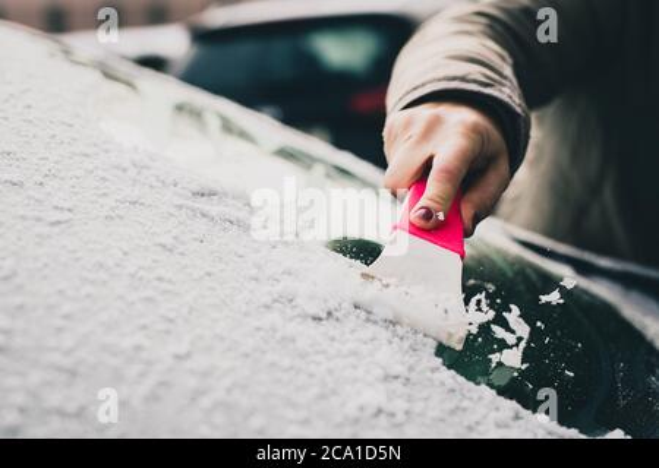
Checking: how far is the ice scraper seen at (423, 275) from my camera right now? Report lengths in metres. 0.803 metres
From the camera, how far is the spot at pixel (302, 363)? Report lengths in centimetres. 72.4 centimetres
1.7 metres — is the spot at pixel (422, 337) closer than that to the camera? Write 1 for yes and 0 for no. 1
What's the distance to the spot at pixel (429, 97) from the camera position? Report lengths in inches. 38.6 inches
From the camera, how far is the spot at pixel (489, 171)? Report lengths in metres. 0.924 metres
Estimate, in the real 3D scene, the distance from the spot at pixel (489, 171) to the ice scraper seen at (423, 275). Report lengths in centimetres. 16.8 centimetres
